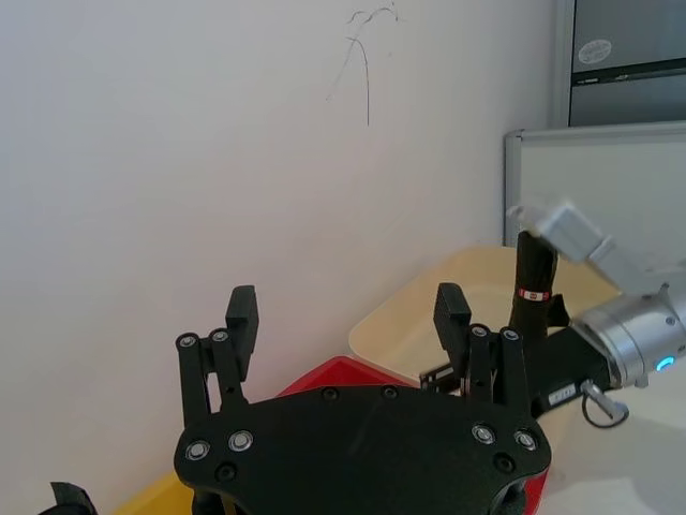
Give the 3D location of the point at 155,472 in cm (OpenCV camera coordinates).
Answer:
(-19.2, 21.4, 42.7)

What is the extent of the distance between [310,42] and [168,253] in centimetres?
28.7

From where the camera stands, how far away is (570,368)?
317 millimetres

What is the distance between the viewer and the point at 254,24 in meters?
0.43

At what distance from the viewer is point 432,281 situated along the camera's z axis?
652 millimetres

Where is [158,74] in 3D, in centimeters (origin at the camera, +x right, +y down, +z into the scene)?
(-16.2, -16.4, 36.5)

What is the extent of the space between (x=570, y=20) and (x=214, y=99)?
3.226 feet

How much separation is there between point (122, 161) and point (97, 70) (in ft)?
0.23

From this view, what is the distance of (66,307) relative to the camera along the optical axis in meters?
0.34

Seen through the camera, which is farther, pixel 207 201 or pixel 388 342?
pixel 388 342

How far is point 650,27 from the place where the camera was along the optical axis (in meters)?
0.92

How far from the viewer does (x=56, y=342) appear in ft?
1.12

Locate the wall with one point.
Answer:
[161,161]

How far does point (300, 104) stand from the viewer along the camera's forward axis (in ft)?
1.60

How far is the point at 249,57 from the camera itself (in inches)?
16.86

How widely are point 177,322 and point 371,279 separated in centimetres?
30.4

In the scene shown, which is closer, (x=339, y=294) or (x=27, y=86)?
(x=27, y=86)

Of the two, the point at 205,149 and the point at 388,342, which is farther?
the point at 388,342
